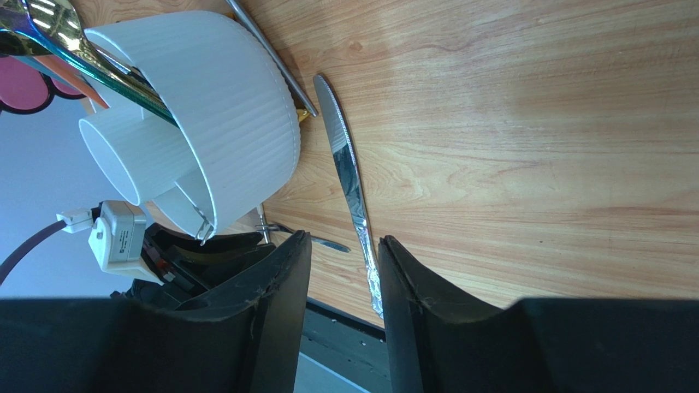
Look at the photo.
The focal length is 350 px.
(1) Looking at this photo, what's the depth of the container at column 222, row 106? Use a full sentence.
Solution: The distance from the camera to the container at column 222, row 106 is 20.2 centimeters.
(2) i need the depth for the knife at column 345, row 176
Use a full sentence.
Solution: Relative to the camera, the knife at column 345, row 176 sits at a depth of 26.4 centimeters.
(3) Distance of the spot at pixel column 64, row 136 from the lens? Use a full sentence.
Solution: The camera sees the spot at pixel column 64, row 136 at a depth of 65.8 centimeters.
(4) Depth comparison between the spot at pixel column 531, row 219 and the spot at pixel column 335, row 227: which is farther? Use a full sentence.
Solution: Depth comparison of the spot at pixel column 531, row 219 and the spot at pixel column 335, row 227: the farther is the spot at pixel column 335, row 227.
(5) Which is the more distant of the spot at pixel column 354, row 370 and the spot at pixel column 117, row 248? Use a full sentence.
Solution: Between the spot at pixel column 354, row 370 and the spot at pixel column 117, row 248, the one lying at greater depth is the spot at pixel column 354, row 370.
